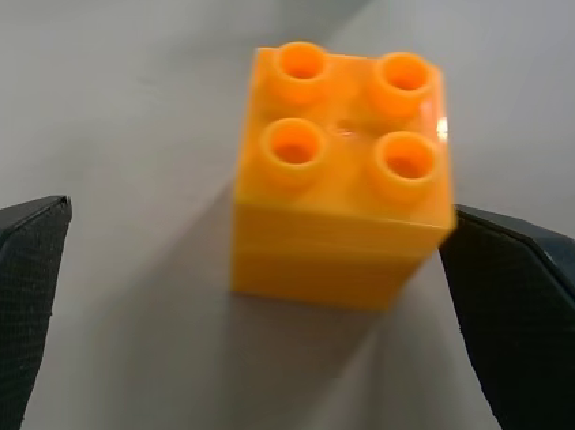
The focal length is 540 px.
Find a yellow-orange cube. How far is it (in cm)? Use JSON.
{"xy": [345, 174], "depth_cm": 7.8}
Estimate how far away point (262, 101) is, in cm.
8.6
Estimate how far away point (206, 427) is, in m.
0.09
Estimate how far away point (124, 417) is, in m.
0.09
